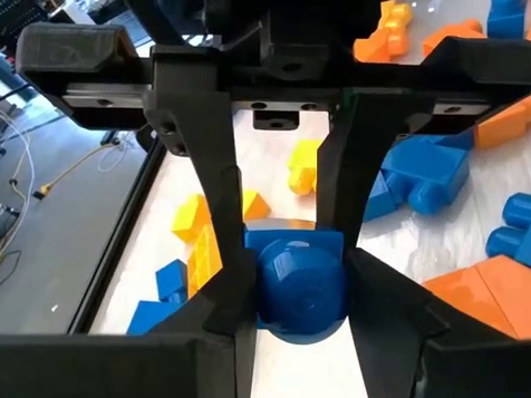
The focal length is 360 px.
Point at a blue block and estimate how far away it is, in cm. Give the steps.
Pixel: (300, 292)
Edges: (293, 230), (301, 343)
Span in the image = sqrt((301 - 293)**2 + (343 - 230)**2) = 113 px
True span ~ 3.0 cm
Distance = focal length * true span / span in the image = 360 * 3.0 / 113 = 9.6 cm
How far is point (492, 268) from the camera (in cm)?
24.0
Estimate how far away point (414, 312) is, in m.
0.07
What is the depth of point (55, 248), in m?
2.38
